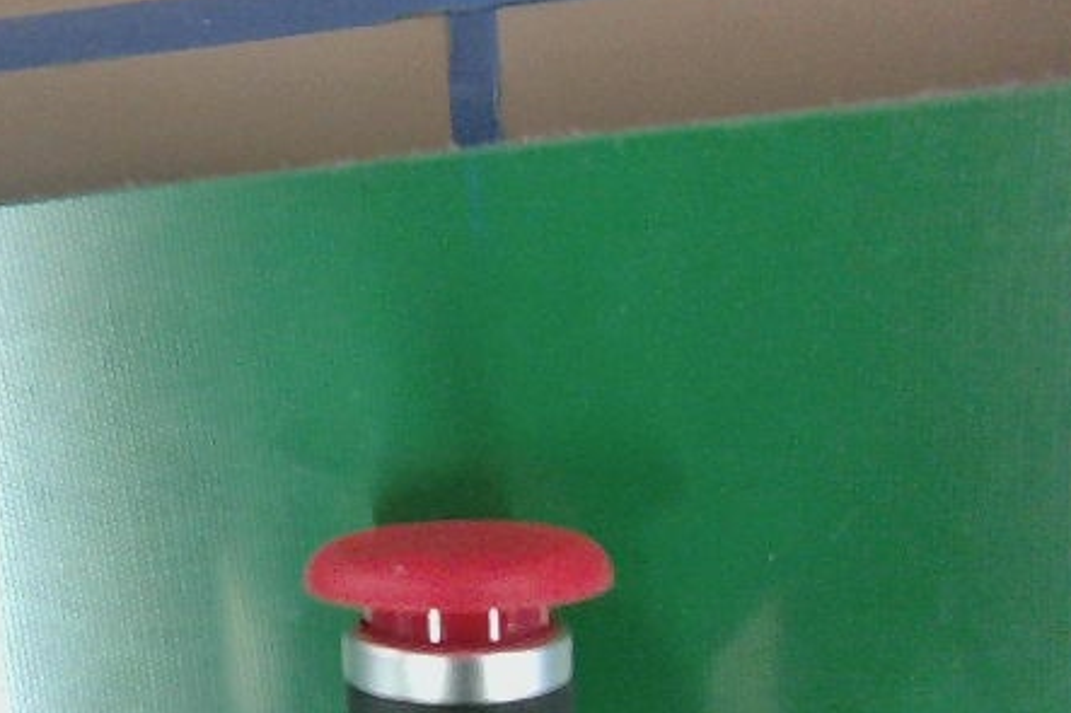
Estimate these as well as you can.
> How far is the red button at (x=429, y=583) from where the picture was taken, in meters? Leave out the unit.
0.139
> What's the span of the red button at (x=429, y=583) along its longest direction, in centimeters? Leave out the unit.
3.9
